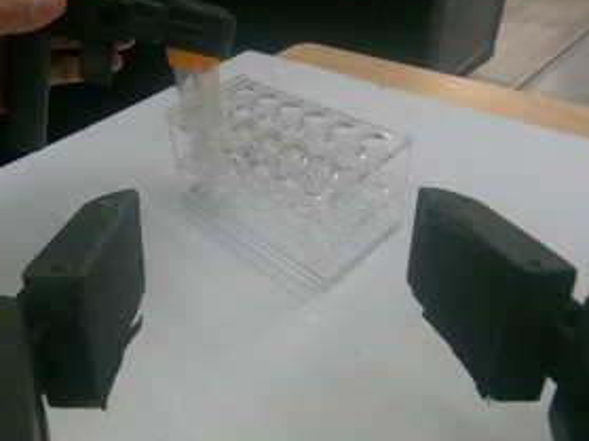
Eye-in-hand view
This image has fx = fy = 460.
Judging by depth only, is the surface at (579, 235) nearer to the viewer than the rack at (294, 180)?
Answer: No
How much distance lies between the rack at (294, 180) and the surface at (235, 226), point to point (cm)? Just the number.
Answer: 9.2
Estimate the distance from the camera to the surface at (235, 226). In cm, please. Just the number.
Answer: 34.1
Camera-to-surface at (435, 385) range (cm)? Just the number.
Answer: 24.2
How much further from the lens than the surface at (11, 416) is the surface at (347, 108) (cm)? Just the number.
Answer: 42.0
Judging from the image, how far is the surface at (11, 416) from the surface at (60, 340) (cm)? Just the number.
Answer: 2.2
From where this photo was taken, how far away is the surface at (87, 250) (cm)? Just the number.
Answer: 7.3
